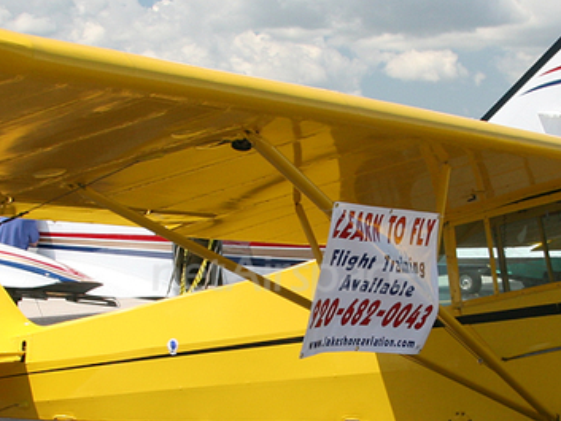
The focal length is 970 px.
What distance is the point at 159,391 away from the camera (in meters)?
6.25

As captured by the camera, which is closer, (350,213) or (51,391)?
(350,213)

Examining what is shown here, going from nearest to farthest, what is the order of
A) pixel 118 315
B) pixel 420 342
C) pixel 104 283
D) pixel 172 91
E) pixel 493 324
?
pixel 172 91, pixel 420 342, pixel 493 324, pixel 118 315, pixel 104 283

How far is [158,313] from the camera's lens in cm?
638

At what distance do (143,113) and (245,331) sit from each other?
2561 mm

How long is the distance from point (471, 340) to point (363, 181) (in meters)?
1.02

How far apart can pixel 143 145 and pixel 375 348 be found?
1.33 meters

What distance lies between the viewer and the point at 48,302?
71.0 ft

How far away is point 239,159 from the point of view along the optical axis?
4.77m

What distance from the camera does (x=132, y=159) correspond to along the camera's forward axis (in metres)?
4.41

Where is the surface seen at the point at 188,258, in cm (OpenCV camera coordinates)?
(-149, 78, 1563)

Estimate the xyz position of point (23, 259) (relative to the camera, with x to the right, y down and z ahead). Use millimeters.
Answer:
(-4133, 798, 15571)

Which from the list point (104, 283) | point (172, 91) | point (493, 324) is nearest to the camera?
point (172, 91)

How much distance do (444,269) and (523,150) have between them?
1.12m

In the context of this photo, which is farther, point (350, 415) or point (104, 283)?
point (104, 283)

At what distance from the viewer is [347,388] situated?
5.71 metres

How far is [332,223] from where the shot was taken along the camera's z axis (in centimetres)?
397

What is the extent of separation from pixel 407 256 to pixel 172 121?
1.22 metres

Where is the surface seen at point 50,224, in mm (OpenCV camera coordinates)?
(-4130, 266, 17425)

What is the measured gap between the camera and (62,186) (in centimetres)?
467

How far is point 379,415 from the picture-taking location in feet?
18.4

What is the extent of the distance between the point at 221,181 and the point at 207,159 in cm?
52

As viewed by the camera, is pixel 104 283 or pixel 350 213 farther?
pixel 104 283
